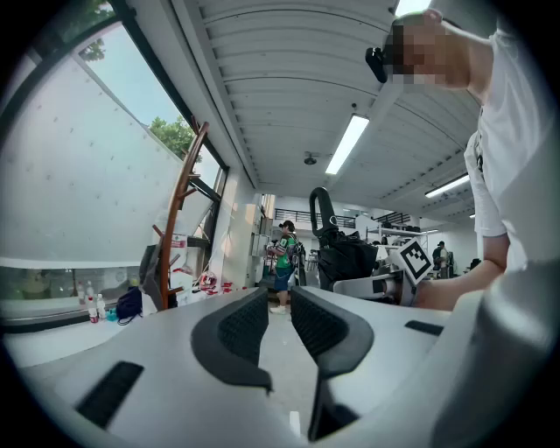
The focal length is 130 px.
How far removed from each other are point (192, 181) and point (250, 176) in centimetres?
149.0

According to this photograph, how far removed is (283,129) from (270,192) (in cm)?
190.6

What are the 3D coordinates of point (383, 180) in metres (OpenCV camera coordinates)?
(2.330, -0.964, 2.434)

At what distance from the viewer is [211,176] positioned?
2053 millimetres

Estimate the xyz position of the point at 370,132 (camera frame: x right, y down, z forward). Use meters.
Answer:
(1.226, -1.229, 1.362)

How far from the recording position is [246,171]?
2616 mm

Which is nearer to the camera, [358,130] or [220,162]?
[358,130]

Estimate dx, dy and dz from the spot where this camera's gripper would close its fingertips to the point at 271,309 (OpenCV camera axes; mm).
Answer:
(-144, 1455, 1977)

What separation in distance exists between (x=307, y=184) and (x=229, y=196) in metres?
1.957

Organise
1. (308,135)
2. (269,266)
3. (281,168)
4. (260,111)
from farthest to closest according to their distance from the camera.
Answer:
(269,266) → (281,168) → (308,135) → (260,111)

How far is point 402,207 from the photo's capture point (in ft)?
10.234

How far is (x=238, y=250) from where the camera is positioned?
2.033 m

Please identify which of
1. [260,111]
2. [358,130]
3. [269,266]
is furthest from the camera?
[269,266]

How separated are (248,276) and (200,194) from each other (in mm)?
1510

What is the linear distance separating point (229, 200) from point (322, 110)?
1.925 meters

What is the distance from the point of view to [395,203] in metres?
3.145

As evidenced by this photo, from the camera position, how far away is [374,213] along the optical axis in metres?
4.599

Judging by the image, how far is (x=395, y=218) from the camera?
4.769 metres

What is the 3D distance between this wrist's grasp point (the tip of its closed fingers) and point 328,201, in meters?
0.201

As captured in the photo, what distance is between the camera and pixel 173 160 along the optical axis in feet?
3.751

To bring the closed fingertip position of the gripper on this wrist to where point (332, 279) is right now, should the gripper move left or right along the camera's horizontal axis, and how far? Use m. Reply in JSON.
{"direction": "right", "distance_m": 0.072}

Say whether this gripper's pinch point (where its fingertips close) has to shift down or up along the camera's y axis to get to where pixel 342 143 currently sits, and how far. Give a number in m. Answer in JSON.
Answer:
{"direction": "up", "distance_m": 1.016}

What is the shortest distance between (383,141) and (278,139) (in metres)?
1.626

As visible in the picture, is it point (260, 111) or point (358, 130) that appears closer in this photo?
point (358, 130)

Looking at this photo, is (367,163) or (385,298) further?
(367,163)

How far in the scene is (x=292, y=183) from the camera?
329.0 cm

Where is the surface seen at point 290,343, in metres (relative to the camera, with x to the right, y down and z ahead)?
(0.150, 1.567, 1.375)
